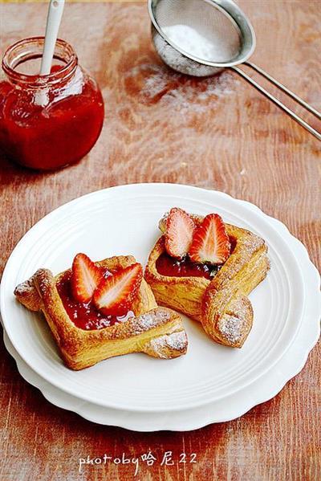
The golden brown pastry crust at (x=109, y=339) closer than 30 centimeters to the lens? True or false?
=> False.
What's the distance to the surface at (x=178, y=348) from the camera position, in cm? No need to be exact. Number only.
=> 69
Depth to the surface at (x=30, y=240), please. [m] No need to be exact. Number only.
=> 0.77
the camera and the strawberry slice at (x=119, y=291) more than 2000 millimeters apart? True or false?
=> False.
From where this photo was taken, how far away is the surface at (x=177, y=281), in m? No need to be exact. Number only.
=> 0.73
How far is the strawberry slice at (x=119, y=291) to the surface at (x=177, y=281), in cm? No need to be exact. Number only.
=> 5
